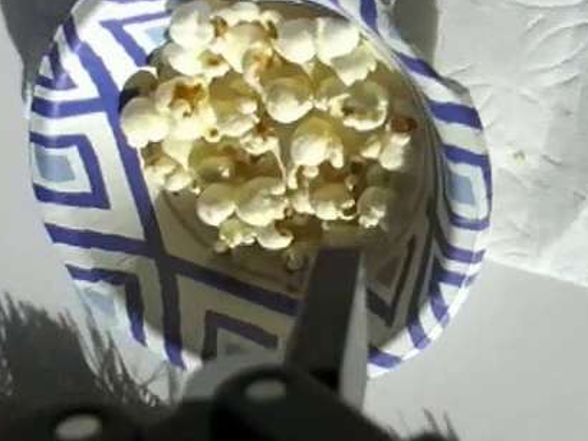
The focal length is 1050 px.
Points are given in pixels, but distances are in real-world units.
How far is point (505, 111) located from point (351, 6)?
0.216ft

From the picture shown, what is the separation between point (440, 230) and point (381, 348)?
4.6cm

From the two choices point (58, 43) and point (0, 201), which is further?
point (0, 201)

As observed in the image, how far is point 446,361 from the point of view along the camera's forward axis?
1.234 ft

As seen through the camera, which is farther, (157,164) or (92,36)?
(157,164)

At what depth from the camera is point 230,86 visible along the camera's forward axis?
0.354 meters

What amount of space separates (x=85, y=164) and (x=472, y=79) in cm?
13.1

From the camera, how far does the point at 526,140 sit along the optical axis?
332 millimetres

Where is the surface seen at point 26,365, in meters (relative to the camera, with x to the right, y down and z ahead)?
(-0.105, 0.057, 0.447)

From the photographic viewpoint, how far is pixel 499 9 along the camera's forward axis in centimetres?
31.9

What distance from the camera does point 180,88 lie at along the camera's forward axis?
0.352 metres

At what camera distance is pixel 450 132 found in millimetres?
300

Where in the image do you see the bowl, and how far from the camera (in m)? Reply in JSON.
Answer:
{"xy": [465, 175], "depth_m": 0.303}

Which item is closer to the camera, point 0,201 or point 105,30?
point 105,30

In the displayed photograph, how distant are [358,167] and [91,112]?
0.089 metres

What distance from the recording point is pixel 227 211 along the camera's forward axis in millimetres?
358

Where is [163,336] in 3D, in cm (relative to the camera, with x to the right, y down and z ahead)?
(-4.2, 3.8, 36.5)

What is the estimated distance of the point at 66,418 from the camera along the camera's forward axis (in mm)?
113
